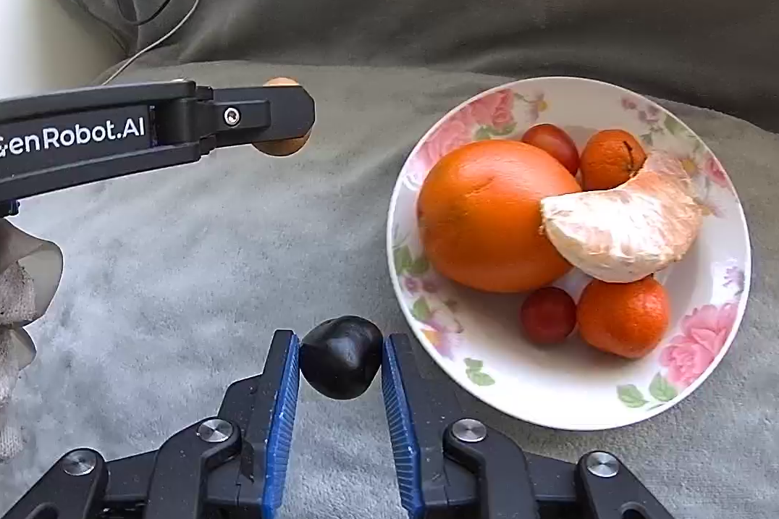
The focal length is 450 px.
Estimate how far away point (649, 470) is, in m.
0.137
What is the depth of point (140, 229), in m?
0.295
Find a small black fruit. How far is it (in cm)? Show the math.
Pixel: (342, 357)
Endpoints: (340, 316), (340, 400)
Size in pixels = 400 - 316 = 84 px
True size ~ 2.3 cm
Depth = focal length * true size / size in pixels = 450 * 2.3 / 84 = 12.3 cm
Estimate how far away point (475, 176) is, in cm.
15.9
